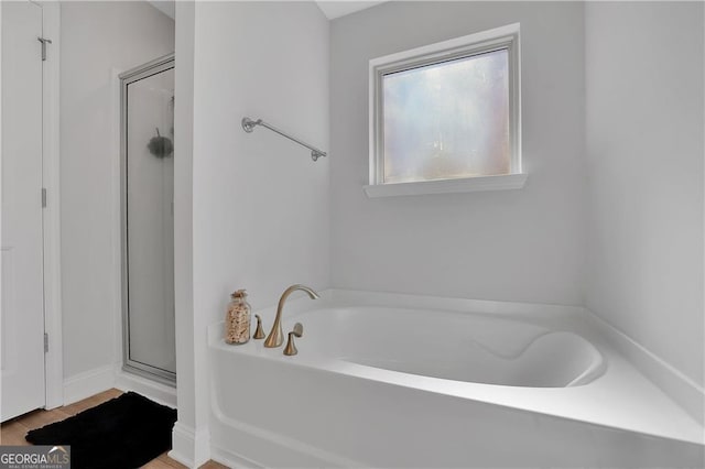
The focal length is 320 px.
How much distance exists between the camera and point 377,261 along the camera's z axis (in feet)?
7.01

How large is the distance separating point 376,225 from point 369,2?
4.81ft

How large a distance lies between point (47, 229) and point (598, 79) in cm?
279

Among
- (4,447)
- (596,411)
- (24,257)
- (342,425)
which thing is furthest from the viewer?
(24,257)

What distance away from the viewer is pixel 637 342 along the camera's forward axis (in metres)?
1.13

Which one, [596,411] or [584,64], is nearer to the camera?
[596,411]

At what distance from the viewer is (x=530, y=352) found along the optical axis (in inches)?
60.5

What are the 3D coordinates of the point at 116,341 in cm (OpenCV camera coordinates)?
(-143, 65, 197)

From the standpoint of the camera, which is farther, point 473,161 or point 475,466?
point 473,161

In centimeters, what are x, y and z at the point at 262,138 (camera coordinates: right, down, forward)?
(-47, -50, 168)

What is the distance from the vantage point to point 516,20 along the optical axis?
5.90 feet

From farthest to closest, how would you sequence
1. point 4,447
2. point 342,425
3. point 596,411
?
point 4,447, point 342,425, point 596,411

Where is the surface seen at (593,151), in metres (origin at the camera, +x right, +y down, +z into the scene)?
(1.14, -0.39, 1.54)

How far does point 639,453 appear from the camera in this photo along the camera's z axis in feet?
2.49

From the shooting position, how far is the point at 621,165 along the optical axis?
4.08 ft

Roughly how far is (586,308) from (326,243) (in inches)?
60.3

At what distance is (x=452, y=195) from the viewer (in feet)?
6.33

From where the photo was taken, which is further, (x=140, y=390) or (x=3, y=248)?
(x=140, y=390)

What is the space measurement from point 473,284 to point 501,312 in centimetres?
21

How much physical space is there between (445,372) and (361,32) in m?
2.21

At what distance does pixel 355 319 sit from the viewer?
1.95 m

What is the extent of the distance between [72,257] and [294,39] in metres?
1.78

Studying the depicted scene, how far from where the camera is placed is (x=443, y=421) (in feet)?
3.12
